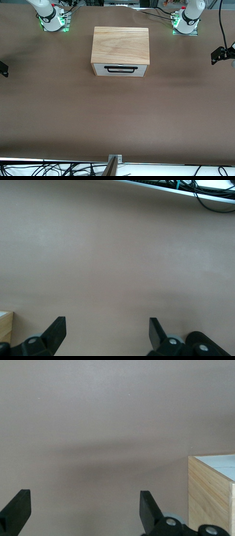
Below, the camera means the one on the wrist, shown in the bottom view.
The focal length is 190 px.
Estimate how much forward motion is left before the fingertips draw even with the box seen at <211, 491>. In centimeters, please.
28.4 centimeters more.
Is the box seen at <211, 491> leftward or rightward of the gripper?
Right.
